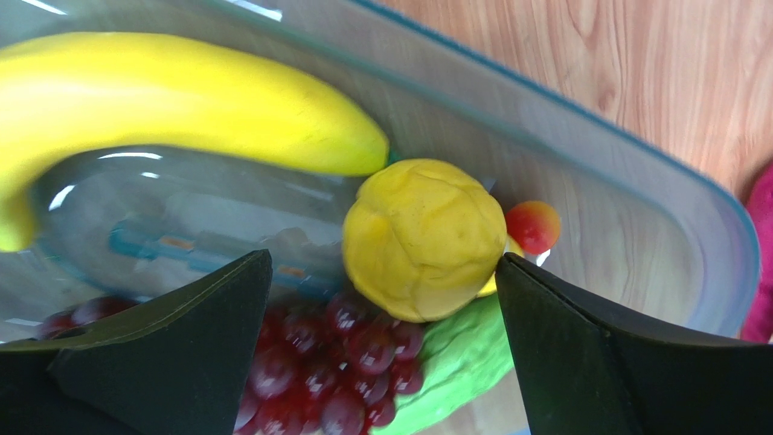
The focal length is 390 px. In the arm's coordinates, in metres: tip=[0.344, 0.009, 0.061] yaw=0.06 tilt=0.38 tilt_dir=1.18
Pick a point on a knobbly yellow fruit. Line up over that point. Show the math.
Knobbly yellow fruit: pixel (424, 240)
Going straight down, the gripper lands at: (379, 260)
Error right in the picture ≈ 0.014 m
Error up in the picture ≈ 0.014 m
Picture right, in the arm's axes = (cos(yaw), sin(yaw)) = (cos(0.06), sin(0.06)) = (0.998, 0.060)
Picture up, in the arm's axes = (-sin(yaw), cos(yaw)) = (-0.060, 0.998)
Move = error right · picture right + error up · picture up = 0.014 · (0.998, 0.060) + 0.014 · (-0.060, 0.998) = (0.013, 0.015) m
Goal = tip + move = (0.344, 0.009) + (0.013, 0.015) = (0.357, 0.024) m
Distance to move = √(0.013² + 0.015²) = 0.01985 m
Lined up before the move (within 0.02 m)? 0.01985 < 0.02, so yes
